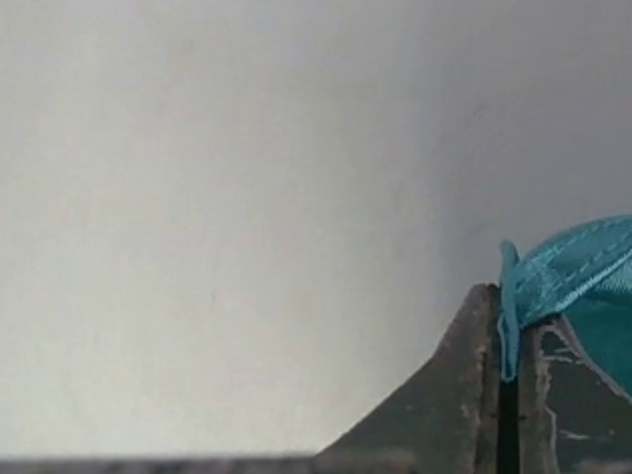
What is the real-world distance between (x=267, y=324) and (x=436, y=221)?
77 millimetres

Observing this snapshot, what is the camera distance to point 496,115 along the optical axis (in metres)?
0.350

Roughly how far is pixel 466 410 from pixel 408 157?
0.879 feet

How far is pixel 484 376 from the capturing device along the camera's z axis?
0.099m

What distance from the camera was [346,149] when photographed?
350 millimetres

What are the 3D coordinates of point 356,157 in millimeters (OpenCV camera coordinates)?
(17, -32, 350)

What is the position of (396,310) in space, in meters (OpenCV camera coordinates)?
(0.033, 0.030, 0.354)

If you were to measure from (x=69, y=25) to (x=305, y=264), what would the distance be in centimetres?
12.4

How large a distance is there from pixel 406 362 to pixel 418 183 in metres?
0.073

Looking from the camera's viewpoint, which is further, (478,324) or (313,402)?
(313,402)

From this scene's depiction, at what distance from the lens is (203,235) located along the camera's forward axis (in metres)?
0.351

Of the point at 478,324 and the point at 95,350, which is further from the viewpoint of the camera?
the point at 95,350

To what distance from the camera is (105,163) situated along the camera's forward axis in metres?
0.348

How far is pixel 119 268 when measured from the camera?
0.351 m

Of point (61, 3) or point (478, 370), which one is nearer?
point (478, 370)

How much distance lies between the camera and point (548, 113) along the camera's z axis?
350mm

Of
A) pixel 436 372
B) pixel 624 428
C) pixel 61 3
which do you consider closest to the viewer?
pixel 624 428

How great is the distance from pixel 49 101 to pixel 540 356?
281 millimetres

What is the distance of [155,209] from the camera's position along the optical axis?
0.350 metres

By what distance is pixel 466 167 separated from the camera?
351 mm

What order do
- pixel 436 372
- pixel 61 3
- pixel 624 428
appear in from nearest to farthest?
pixel 624 428 < pixel 436 372 < pixel 61 3

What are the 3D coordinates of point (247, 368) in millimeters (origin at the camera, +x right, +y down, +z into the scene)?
(-24, 51, 355)
